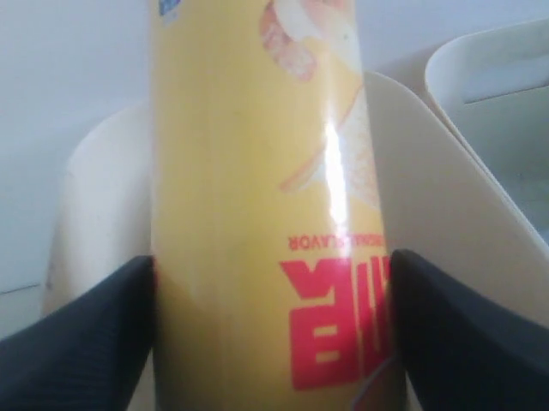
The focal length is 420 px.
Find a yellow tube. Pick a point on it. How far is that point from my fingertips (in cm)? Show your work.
Where the fingertips would meet: at (278, 298), depth: about 12.0 cm
Yellow tube: at (269, 241), depth: about 9.0 cm
Forward = object depth - fingertip depth = 9.0 - 12.0 = -3.0 cm
Right of the fingertips: about -0.2 cm
Down from the fingertips: about -2.0 cm
Total distance = sqrt(forward^2 + right^2 + down^2) = sqrt((-3.0)^2 + (-0.2)^2 + (-2.0)^2) = 3.6 cm
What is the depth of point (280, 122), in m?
0.098
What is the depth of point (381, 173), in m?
0.248
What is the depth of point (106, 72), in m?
0.222
